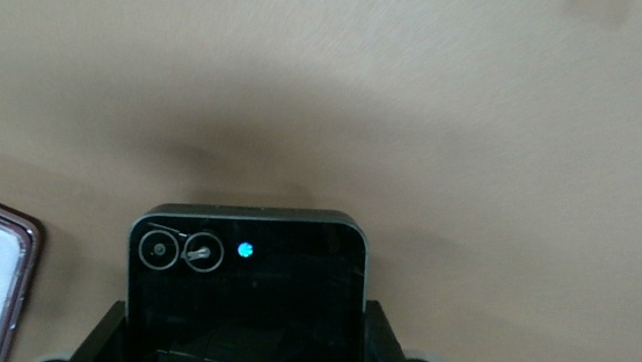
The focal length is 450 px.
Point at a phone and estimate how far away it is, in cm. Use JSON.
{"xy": [246, 298], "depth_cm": 13.4}
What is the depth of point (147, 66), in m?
0.180
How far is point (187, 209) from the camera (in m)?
0.142
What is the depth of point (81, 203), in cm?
19.4
